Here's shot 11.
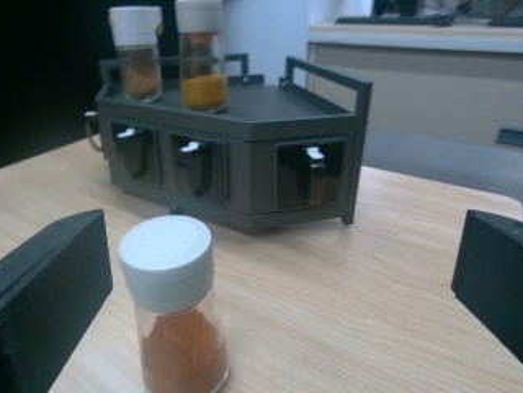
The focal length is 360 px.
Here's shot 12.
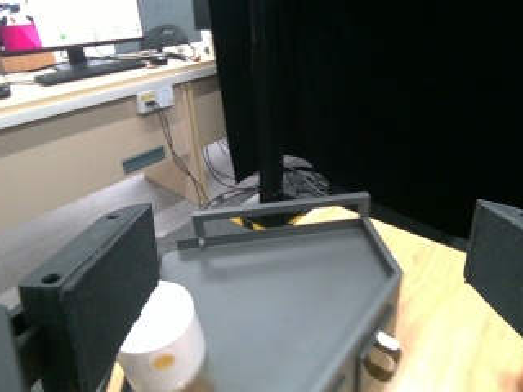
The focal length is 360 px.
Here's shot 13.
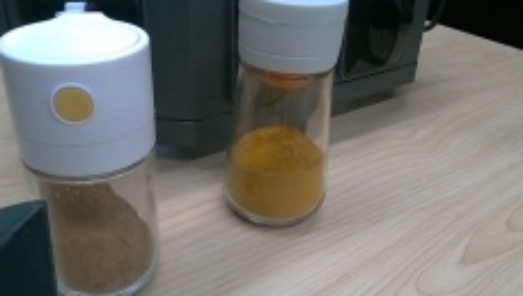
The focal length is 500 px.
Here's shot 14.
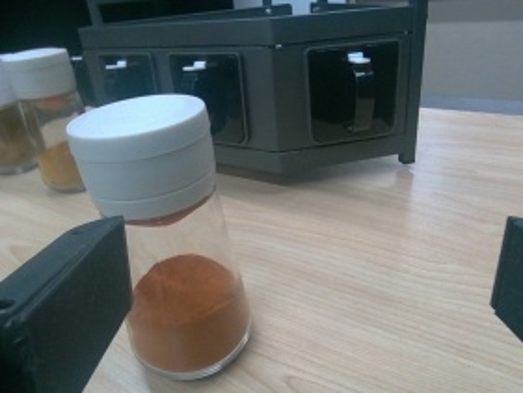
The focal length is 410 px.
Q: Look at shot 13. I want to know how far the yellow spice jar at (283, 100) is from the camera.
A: About 1.0 feet from the camera.
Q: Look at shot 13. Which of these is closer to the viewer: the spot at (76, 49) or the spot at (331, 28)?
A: It's the spot at (76, 49).
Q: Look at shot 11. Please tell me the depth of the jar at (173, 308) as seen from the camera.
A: Maybe 0.8 feet.
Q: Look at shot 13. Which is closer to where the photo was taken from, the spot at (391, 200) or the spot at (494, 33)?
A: The spot at (391, 200) is closer to the camera.
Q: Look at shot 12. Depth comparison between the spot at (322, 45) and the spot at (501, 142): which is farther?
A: The spot at (322, 45).
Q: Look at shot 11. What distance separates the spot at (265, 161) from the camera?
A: Around 1.4 feet.
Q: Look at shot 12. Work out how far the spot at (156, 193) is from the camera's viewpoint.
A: I'd say 7.8 feet.
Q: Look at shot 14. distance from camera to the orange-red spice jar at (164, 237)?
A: It's 0.6 feet away.
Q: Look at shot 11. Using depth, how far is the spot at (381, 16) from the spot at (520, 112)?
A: Looks like 2.6 feet.
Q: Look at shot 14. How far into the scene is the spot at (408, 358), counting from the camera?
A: Somewhere near 0.7 feet.
